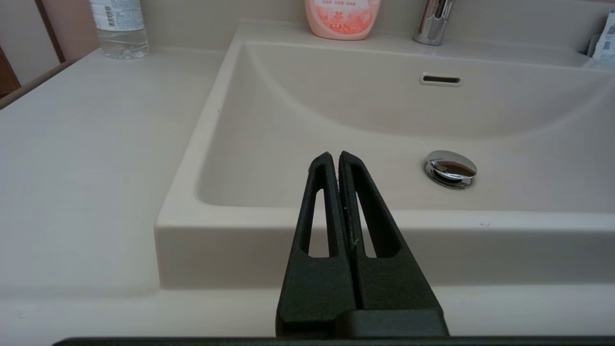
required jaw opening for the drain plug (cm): 6.8
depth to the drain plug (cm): 43.0
